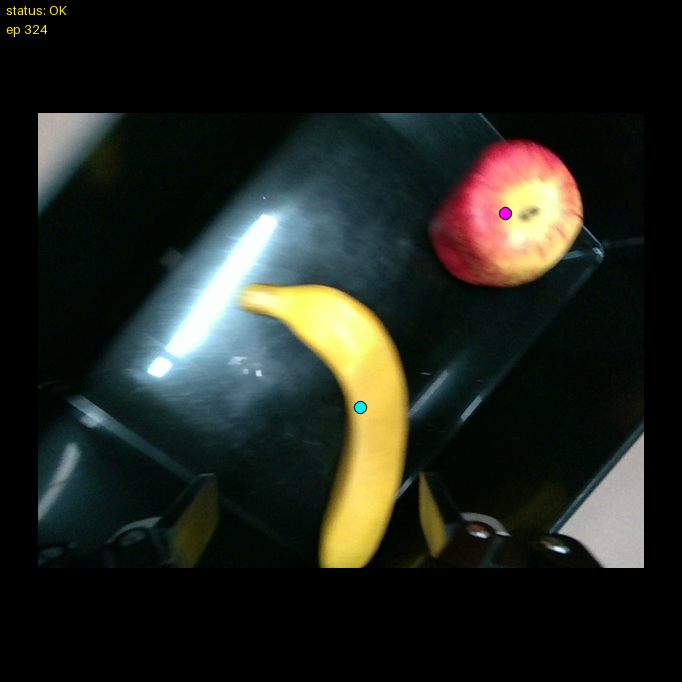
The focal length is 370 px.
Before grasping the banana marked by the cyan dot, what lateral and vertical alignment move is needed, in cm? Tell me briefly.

Just 1.9 cm right and 2.9 cm up.

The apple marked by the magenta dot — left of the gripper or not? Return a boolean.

false

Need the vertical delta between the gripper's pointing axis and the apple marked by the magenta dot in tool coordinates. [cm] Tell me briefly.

Just 12.2 cm up.

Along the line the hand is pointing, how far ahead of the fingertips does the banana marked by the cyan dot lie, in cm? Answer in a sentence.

I'd say 2.2 cm.

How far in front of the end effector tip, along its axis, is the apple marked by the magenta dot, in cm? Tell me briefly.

Around 1.6 cm forward.

